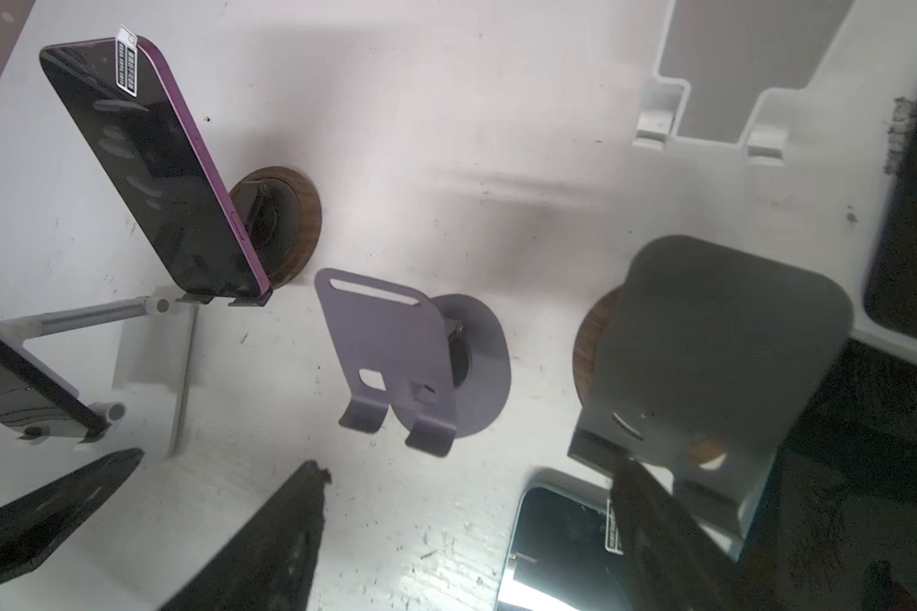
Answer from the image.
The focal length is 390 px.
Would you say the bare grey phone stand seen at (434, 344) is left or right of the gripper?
left

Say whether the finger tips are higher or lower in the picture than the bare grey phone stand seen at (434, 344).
lower

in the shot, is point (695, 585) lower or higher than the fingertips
lower

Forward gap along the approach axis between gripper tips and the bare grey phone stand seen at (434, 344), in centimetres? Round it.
approximately 6cm

